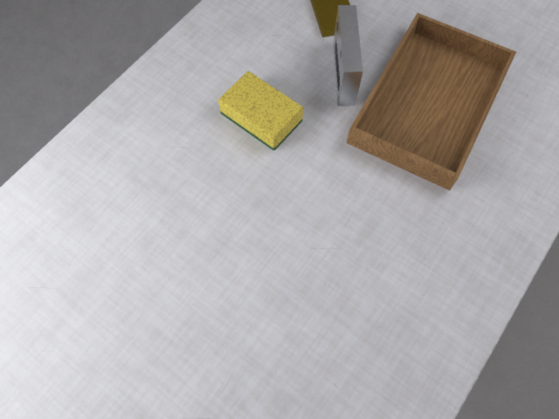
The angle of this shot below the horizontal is 66 degrees.
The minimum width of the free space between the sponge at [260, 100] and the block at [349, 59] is 0.057 m.
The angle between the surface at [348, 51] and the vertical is 90 degrees.
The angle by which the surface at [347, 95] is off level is 90 degrees.
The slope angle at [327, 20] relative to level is 0 degrees.
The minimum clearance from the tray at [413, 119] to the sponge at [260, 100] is 0.070 m.
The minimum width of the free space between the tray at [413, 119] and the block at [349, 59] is 0.016 m.
